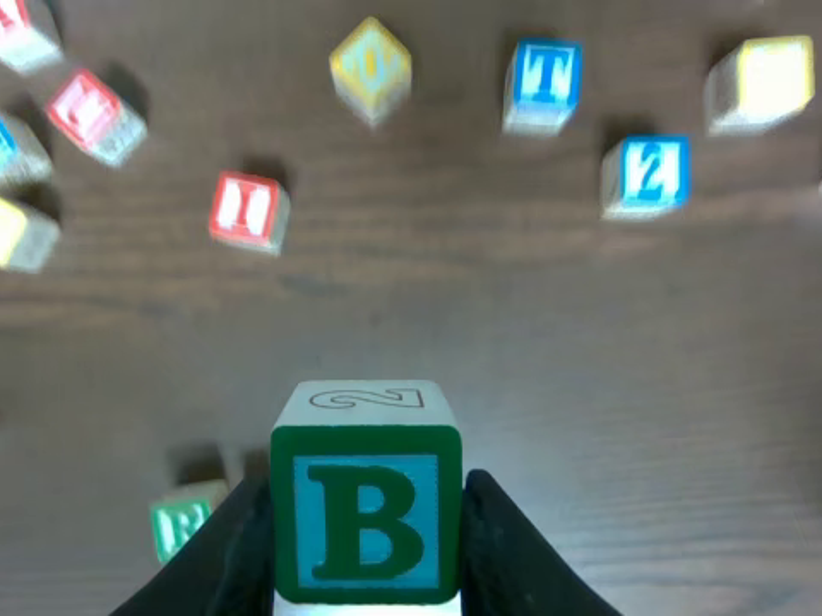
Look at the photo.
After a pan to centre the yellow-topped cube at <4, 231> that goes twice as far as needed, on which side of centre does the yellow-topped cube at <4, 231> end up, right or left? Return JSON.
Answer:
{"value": "right"}
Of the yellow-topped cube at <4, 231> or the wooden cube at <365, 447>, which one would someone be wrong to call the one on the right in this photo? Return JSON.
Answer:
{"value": "the yellow-topped cube"}
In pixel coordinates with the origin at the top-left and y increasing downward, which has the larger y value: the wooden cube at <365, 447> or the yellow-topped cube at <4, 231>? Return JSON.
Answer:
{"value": "the wooden cube"}
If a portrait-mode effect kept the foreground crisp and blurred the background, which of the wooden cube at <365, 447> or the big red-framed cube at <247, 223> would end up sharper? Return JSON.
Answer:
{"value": "the wooden cube"}
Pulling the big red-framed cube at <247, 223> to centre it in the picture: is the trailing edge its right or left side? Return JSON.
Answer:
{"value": "left"}
